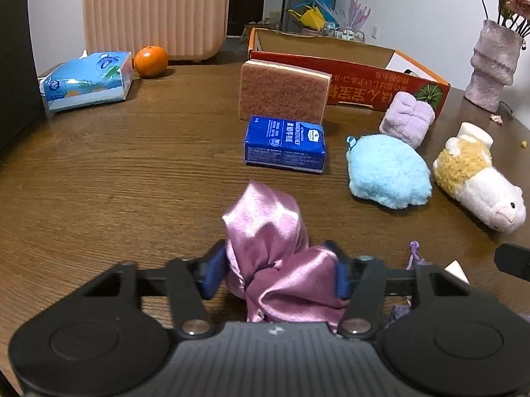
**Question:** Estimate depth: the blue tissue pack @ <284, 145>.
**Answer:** 24.4 cm.

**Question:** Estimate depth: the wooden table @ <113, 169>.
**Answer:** 23.2 cm.

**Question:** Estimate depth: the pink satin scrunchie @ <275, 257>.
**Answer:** 12.6 cm.

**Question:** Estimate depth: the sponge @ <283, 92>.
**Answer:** 28.9 cm.

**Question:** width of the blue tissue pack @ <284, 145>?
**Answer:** 7.3 cm.

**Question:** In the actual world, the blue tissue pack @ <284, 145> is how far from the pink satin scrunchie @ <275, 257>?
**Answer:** 13.5 cm.

